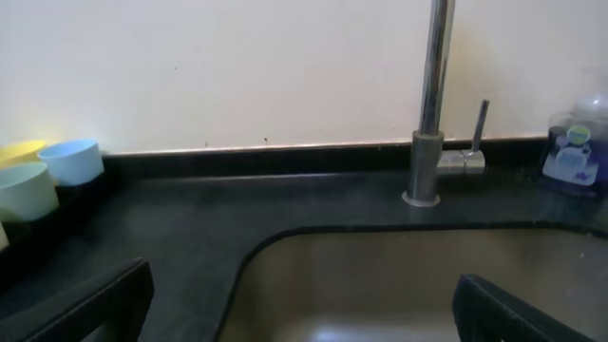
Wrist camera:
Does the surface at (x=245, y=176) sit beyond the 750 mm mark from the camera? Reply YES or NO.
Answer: NO.
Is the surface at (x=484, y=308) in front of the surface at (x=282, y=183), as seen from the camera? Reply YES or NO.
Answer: YES.
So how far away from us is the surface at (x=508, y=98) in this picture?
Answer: Roughly 472 mm.
